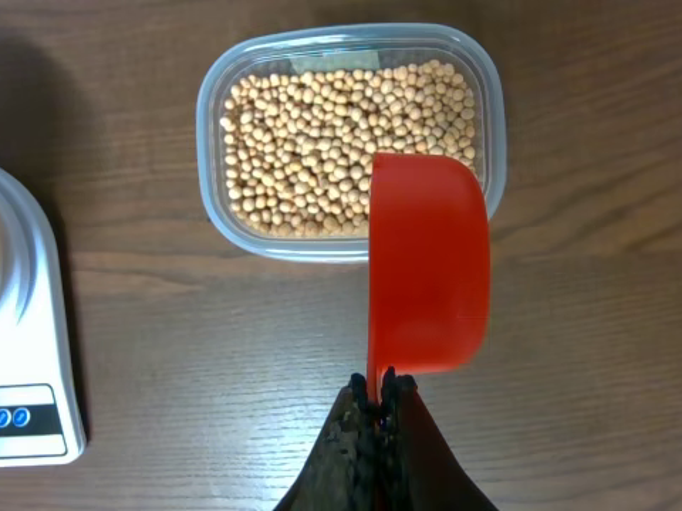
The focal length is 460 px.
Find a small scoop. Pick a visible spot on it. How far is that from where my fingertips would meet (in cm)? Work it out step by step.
Where the fingertips would meet: at (362, 422), depth ≈ 9.5 cm
Small scoop: at (429, 257), depth ≈ 9.4 cm
Ahead = object depth - fingertip depth = 9.4 - 9.5 = -0.1 cm
Right of the fingertips ≈ 1.4 cm
Down from the fingertips ≈ -3.4 cm
Straight-line distance = √(ahead² + right² + down²) = √((-0.1)² + 1.4² + (-3.4)²) = 3.7 cm
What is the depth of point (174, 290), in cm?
32.3
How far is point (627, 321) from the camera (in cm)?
30.3
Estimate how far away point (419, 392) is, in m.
0.315
